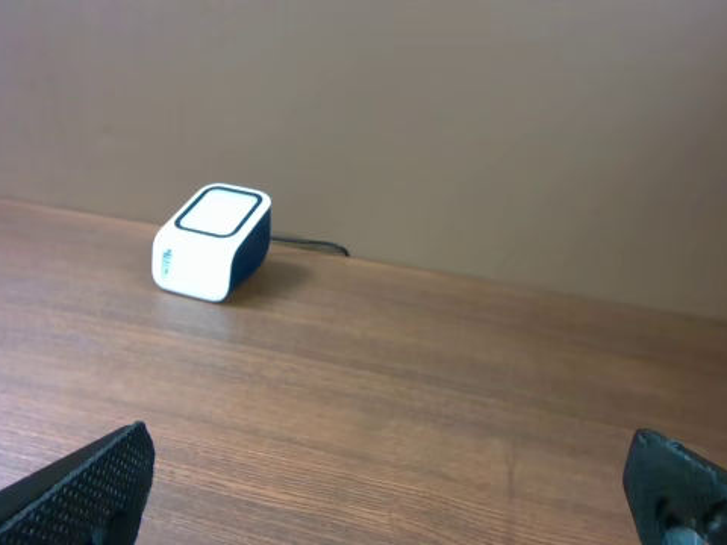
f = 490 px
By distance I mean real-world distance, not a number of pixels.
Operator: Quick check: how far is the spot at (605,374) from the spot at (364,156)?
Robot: 355 mm.
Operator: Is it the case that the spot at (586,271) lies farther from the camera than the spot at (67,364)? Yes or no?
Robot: Yes.
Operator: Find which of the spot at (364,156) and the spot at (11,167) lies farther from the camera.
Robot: The spot at (11,167).
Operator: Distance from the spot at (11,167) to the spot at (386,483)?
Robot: 682 mm.
